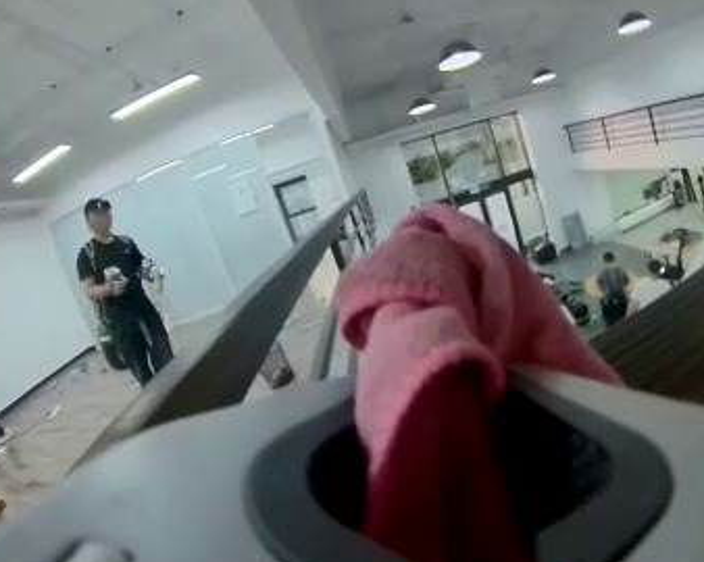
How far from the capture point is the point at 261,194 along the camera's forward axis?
4.436 metres

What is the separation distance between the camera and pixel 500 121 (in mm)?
6830

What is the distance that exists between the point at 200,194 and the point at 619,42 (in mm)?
8035

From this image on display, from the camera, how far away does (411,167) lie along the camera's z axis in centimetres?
725.7

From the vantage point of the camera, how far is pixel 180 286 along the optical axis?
4.858 m

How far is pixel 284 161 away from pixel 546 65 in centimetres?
672.5

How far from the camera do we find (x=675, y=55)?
8.271 ft

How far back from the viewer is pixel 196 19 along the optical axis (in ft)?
9.343

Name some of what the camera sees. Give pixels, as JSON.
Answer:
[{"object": "cloth", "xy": [440, 298]}]

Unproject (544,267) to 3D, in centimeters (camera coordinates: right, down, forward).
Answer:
(517.2, -18.9, 748.2)

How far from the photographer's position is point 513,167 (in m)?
7.193

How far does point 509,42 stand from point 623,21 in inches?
112.85

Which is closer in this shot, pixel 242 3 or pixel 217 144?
pixel 242 3

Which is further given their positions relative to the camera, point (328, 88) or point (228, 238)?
point (228, 238)

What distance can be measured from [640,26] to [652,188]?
208.06 inches

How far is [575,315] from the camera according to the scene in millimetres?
4933

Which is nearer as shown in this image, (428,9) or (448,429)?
(448,429)

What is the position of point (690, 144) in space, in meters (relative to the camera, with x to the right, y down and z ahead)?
(5.820, -2.124, 3.039)
